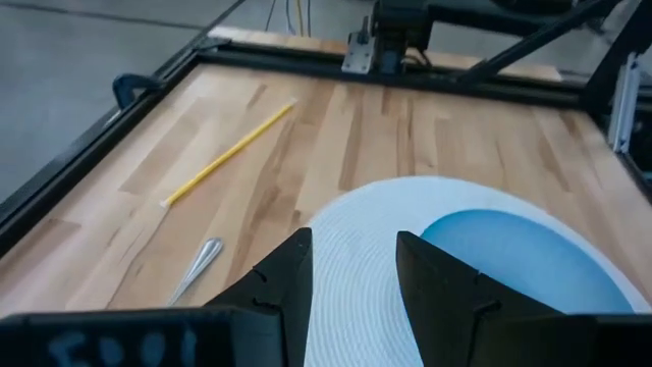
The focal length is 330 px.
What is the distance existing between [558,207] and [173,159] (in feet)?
1.660

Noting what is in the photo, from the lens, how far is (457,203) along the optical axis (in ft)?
1.342

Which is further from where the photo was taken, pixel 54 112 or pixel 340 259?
pixel 54 112

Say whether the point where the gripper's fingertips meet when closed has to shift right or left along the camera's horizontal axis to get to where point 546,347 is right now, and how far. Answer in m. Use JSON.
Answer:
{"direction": "right", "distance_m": 0.019}

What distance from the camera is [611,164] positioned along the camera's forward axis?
479mm

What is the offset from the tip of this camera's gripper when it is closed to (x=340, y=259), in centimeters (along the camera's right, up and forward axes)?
(0.3, -5.7, 23.6)

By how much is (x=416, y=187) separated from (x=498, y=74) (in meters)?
0.348

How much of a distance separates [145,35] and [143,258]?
9.755 feet

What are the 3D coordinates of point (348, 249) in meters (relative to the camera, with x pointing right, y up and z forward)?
(0.022, -0.067, 0.356)

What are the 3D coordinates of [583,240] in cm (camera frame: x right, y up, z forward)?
(29.5, -6.2, 37.8)

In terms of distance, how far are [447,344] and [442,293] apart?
0.011 m

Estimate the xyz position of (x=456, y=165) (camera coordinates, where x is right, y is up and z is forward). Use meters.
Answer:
(0.180, 0.029, 0.462)

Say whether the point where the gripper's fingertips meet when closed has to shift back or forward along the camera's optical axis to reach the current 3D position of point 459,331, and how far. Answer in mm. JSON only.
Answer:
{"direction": "back", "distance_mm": 43}

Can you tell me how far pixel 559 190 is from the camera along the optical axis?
0.437 metres

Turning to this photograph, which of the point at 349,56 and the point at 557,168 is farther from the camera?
the point at 349,56

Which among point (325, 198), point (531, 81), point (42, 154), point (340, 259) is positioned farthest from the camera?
point (42, 154)

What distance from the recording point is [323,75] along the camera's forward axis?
61.4 cm

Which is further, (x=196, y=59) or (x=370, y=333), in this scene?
(x=196, y=59)

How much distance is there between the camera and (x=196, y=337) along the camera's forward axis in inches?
1.41

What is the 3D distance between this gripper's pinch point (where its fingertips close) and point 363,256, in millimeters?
249

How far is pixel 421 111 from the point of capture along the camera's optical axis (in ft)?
1.818

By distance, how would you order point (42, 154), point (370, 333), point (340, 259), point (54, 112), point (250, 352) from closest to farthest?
point (250, 352), point (370, 333), point (340, 259), point (42, 154), point (54, 112)

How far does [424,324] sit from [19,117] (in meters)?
2.553

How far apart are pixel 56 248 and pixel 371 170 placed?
1.206ft

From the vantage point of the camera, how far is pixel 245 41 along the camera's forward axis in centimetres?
69.8

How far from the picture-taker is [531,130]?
530 millimetres

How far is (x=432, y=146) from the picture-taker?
48.9 centimetres
